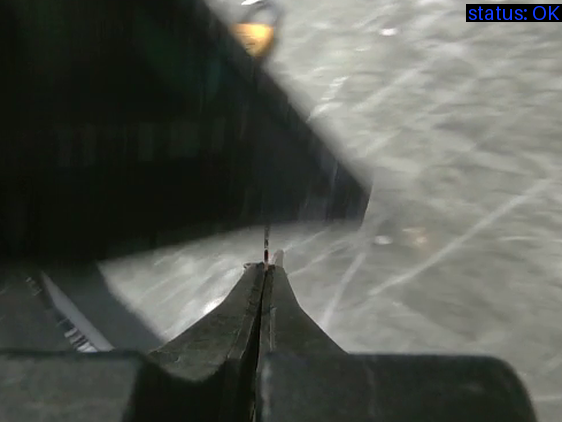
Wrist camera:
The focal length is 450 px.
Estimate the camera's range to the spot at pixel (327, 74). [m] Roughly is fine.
about 0.31 m
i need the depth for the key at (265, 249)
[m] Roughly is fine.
about 0.29 m
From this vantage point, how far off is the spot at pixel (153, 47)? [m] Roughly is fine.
about 0.08 m
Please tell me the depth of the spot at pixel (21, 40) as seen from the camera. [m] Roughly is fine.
about 0.07 m
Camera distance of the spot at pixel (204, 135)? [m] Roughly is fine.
about 0.09 m
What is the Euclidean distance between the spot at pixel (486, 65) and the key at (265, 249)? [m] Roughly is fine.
about 0.18 m
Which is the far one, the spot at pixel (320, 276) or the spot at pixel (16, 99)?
the spot at pixel (320, 276)
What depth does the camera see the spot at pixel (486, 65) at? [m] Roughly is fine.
about 0.28 m
